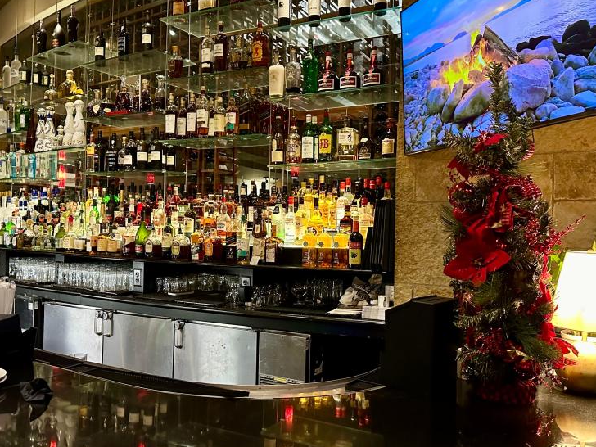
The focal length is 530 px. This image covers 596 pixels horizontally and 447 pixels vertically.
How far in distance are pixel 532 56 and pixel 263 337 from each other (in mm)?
2002

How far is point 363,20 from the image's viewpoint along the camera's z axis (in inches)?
140

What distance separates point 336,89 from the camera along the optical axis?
356cm

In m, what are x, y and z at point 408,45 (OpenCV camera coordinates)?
(0.61, -0.99, 2.98)

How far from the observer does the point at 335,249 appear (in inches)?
131

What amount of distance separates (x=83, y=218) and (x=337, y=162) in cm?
284

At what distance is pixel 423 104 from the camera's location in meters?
2.85

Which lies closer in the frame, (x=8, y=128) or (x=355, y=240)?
(x=355, y=240)

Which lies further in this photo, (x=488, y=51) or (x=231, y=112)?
(x=231, y=112)

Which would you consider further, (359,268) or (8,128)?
(8,128)

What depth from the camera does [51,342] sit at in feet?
13.6

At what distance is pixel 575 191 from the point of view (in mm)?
2474

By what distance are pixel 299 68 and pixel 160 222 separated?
168 centimetres

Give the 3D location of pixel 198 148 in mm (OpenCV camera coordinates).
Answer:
(-856, -643, 4569)

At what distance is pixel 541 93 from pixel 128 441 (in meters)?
1.95

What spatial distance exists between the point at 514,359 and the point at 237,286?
94.2 inches

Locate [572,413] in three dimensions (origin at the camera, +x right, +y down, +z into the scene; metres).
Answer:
(0.69, 0.48, 1.35)

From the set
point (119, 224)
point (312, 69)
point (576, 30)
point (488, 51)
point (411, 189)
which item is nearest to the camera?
point (576, 30)

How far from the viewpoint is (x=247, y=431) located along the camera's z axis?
1.23 metres

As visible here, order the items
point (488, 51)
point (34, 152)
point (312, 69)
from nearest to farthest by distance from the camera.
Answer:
1. point (488, 51)
2. point (312, 69)
3. point (34, 152)

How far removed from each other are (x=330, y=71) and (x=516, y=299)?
8.48 feet

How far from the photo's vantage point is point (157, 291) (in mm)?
3979

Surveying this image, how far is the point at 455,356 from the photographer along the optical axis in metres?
1.55
